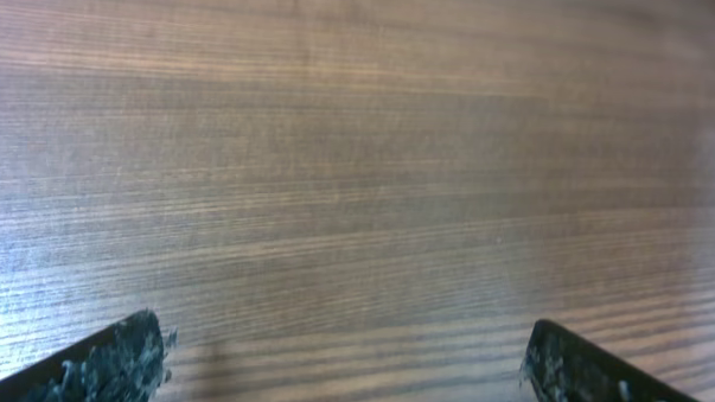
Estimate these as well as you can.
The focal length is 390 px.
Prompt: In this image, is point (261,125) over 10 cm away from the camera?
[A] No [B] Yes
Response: [B]

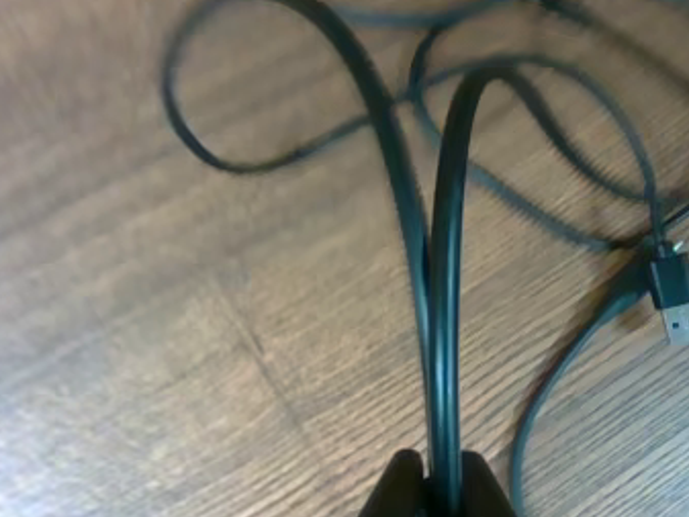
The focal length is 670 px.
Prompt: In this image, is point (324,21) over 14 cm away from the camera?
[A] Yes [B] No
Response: [A]

